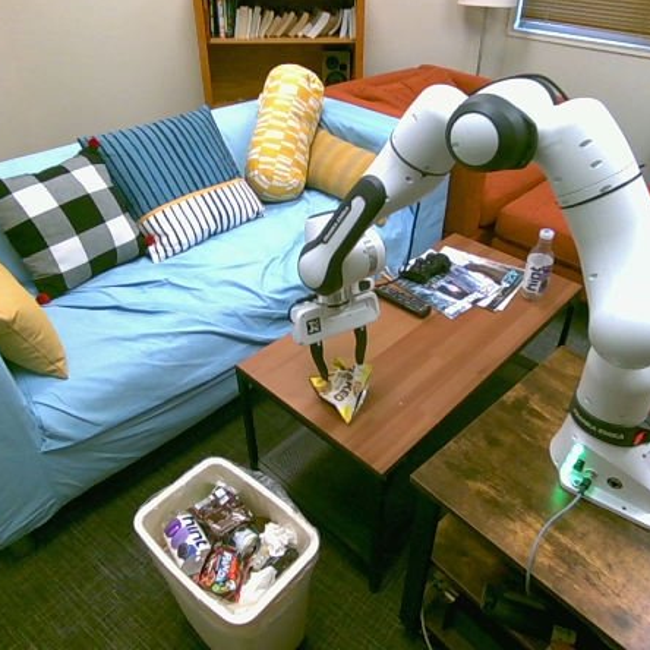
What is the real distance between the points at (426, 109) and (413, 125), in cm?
3.1
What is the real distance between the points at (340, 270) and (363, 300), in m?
0.231
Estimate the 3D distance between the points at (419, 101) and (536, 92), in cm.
17.0
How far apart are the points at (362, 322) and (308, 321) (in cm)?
13.2
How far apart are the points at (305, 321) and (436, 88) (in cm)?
51.6
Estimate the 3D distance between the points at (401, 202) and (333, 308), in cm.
32.1
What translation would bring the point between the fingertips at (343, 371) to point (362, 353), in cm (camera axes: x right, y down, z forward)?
4.1, -3.8, 0.3
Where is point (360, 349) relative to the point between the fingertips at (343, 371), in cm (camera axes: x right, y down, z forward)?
3.8, -4.8, -0.1
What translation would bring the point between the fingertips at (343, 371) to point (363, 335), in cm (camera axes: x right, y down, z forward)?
4.4, -7.7, -0.4
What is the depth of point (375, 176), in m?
0.932
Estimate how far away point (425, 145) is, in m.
0.877
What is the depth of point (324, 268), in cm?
101.5
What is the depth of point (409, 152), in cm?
89.5
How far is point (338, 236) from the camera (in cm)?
98.4
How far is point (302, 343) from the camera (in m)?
1.173
